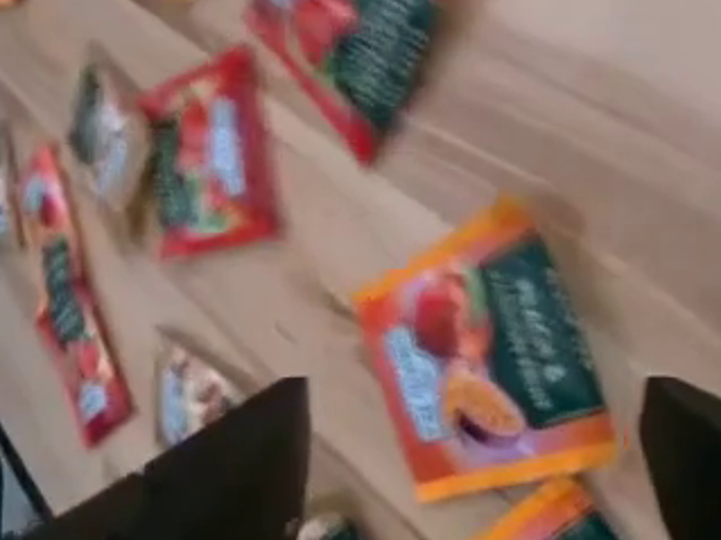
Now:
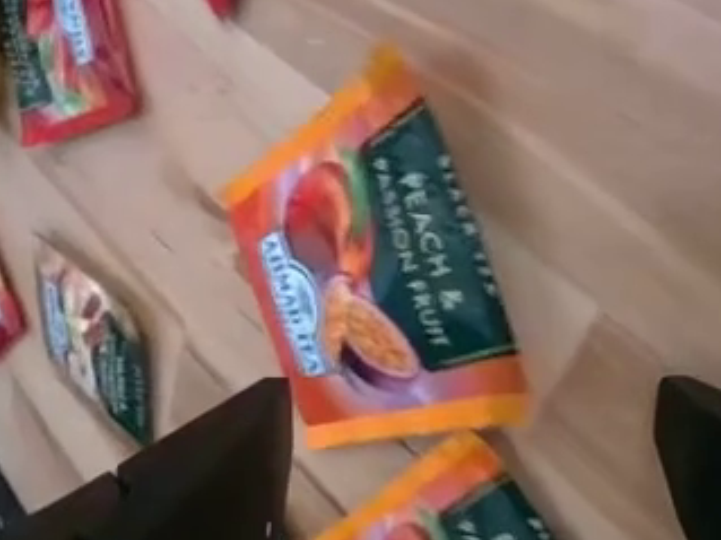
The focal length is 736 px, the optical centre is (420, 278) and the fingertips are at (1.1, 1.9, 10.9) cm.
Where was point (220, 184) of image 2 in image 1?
[350, 290]
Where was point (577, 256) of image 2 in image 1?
[643, 339]
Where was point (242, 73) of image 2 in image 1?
[377, 207]
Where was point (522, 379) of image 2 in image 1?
[609, 431]
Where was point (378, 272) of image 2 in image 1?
[492, 354]
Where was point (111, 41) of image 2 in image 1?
[259, 178]
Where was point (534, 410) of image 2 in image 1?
[616, 455]
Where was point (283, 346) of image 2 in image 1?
[403, 418]
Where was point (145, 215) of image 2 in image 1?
[273, 316]
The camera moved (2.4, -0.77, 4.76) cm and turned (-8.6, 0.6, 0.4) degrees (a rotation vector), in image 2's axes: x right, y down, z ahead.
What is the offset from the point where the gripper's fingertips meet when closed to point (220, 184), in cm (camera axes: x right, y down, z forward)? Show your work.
In image 1: (350, 290)
Lens distortion: small
Without the rotation = (350, 290) rotated by (8.6, -0.6, -0.4) degrees = (341, 179)
Disparity in x = 341 - 220 = 121 px
Pixels from centre = 341 - 420 = -79 px
Depth = (focal length * move right - pixels from centre * move ahead) / disparity = (736 * 2.4 - (-79) * 4.76) / 121 = (1766.4 - (-376.04)) / 121 = 2142.44 / 121 = 17.7 cm
Right of the camera = (x - centre x) * depth / focal length = (220 - 420) * 17.7 / 736 = -4.8 cm
Down from the camera = (y - centre y) * depth / focal length = (184 - 278) * 17.7 / 736 = -2.3 cm
From the fingertips = (right, down, depth) - fingertips = (-4.8, -2.3, 17.7) - (1.1, 1.9, 10.9) = (-5.9, -4.2, 6.8) cm
Between the fingers? no
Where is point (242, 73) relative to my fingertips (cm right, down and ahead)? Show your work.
In image 1: (377, 207)
Lens distortion: small
Without the rotation = (377, 207) rotated by (8.6, -0.6, -0.4) degrees = (367, 93)
Disparity in x = 367 - 242 = 125 px
Pixels from centre = 367 - 420 = -53 px
Depth = (focal length * move right - pixels from centre * move ahead) / disparity = (736 * 2.4 - (-53) * 4.76) / 125 = (1766.4 - (-252.28)) / 125 = 2018.68 / 125 = 16.1 cm
Right of the camera = (x - centre x) * depth / focal length = (242 - 420) * 16.1 / 736 = -3.9 cm
Down from the camera = (y - centre y) * depth / focal length = (73 - 278) * 16.1 / 736 = -4.5 cm
From the fingertips = (right, down, depth) - fingertips = (-3.9, -4.5, 16.1) - (1.1, 1.9, 10.9) = (-5.0, -6.4, 5.2) cm
Between the fingers? no
